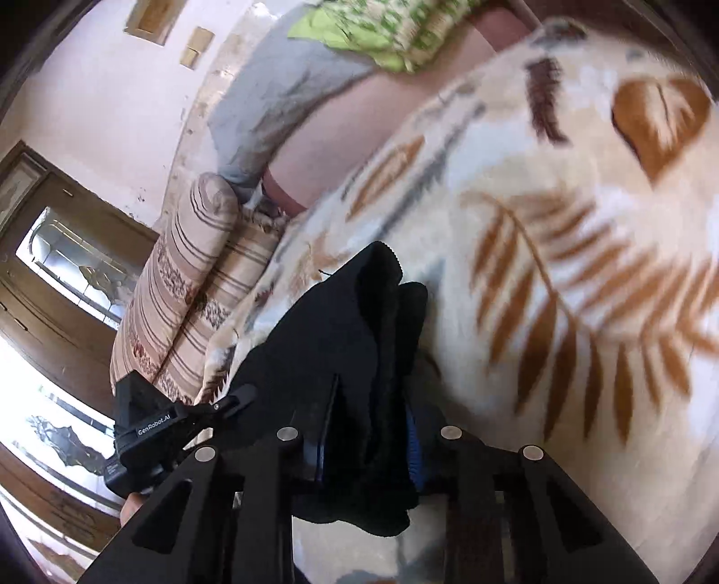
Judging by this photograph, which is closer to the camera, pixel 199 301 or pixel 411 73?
pixel 411 73

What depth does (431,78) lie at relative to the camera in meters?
0.38

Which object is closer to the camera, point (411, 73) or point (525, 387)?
point (525, 387)

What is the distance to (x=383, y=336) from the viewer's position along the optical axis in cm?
12.4

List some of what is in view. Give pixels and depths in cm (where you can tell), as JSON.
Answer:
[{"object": "pants", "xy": [360, 333]}, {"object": "striped bolster", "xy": [189, 288], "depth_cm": 53.0}, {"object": "grey pillow", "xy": [279, 103], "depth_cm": 47.6}, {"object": "blanket", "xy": [561, 252], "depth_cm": 11.8}]

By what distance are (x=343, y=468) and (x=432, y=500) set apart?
0.06 metres

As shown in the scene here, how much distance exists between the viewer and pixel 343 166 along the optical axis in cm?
58.6

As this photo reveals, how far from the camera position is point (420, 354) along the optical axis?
170 mm

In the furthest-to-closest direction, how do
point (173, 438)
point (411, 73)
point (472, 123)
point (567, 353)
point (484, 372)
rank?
point (411, 73) > point (472, 123) > point (173, 438) > point (484, 372) > point (567, 353)

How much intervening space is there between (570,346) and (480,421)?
54 millimetres

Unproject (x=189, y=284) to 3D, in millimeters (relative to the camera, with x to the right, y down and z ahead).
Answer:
(-397, -57, 528)

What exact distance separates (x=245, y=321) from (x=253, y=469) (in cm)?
51.8

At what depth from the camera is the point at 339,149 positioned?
555 millimetres

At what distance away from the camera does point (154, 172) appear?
0.94 metres

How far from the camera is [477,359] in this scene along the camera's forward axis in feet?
0.42

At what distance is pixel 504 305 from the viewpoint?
0.413ft

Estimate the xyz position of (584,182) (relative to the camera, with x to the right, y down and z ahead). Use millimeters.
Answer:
(137, -80, 120)

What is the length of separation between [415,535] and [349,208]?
1.338 ft
